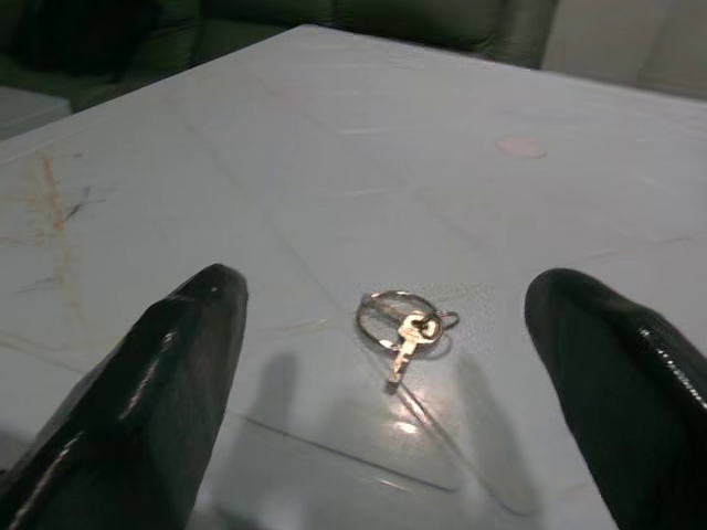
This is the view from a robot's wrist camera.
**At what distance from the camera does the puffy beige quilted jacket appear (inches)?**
Can't see any puffy beige quilted jacket.

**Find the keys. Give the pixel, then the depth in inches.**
x=405, y=326, 8.5 inches

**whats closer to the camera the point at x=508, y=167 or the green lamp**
Not found.

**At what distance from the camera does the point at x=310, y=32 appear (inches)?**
32.6 inches.

